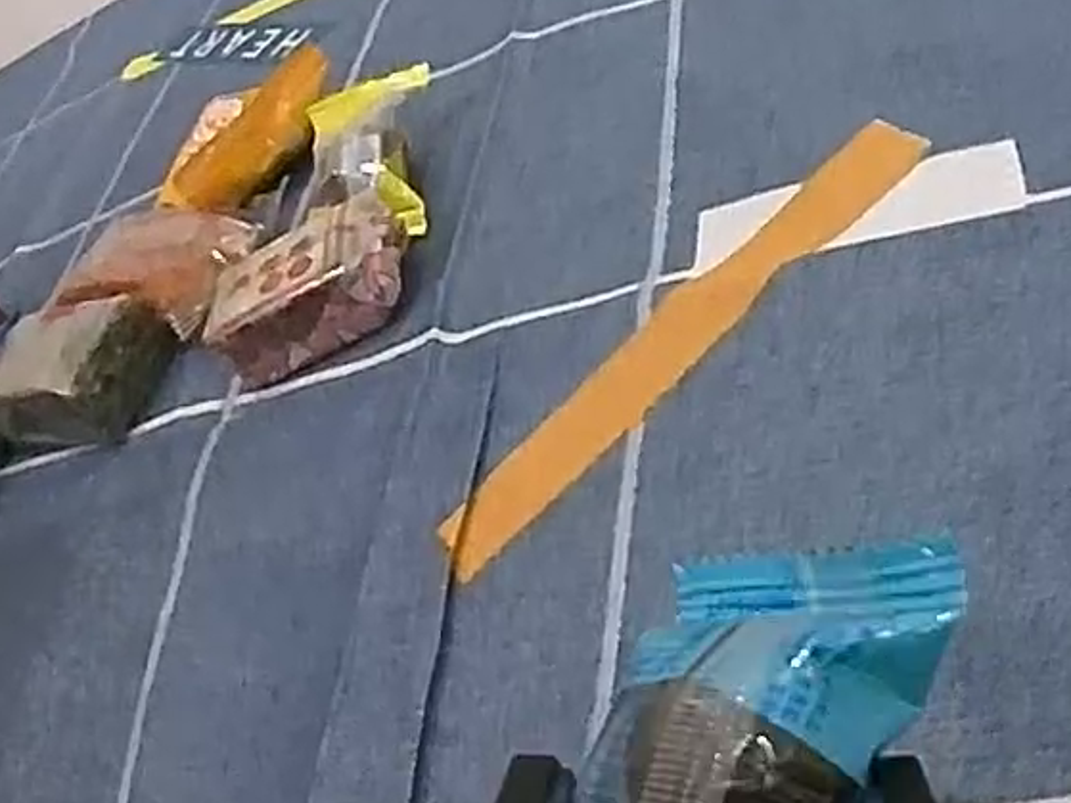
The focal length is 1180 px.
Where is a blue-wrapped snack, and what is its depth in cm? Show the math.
Position in the image: (725, 780)
Opposite edges: (605, 719), (863, 795)
Apparent size = sqrt((863 - 605)^2 + (795 - 719)^2) = 269 px
Actual size: about 2.7 cm
Distance = focal length * actual size / apparent size = 1180 * 2.7 / 269 = 11.8 cm
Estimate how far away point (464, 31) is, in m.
0.372
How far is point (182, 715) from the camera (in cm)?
23.8
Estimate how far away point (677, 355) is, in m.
0.244
